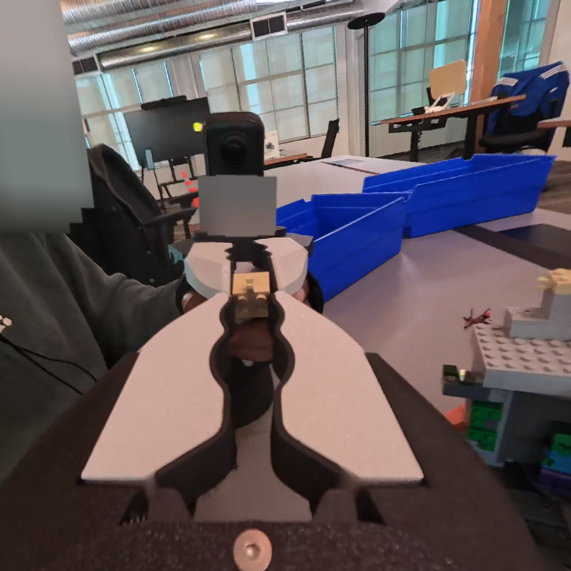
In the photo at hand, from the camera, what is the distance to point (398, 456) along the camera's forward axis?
0.218 feet

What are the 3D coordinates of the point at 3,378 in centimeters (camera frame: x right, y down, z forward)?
(-18.7, 6.2, 19.6)

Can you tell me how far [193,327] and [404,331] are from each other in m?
0.345

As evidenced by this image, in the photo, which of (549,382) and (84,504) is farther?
(549,382)

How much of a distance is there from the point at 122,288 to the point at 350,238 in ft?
1.039

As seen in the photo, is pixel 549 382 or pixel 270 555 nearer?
pixel 270 555

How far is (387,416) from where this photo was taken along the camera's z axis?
76 millimetres

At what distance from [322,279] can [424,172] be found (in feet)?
1.817

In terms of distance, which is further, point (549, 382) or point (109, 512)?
point (549, 382)

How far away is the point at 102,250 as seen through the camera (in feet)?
4.194

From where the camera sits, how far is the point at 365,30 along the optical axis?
170.18 inches

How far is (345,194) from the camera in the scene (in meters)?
0.683

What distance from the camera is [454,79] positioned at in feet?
10.241

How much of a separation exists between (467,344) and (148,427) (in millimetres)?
370

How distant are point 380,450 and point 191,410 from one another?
0.138ft

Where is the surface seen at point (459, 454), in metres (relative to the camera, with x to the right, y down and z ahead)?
(0.035, 0.035, 0.068)

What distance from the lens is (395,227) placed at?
1.938 ft

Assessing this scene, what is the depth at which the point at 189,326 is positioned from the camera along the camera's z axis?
0.102 meters

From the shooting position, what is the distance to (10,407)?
19.4 centimetres

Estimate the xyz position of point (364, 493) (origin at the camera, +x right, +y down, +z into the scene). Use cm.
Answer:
(1.5, 3.9, 6.0)
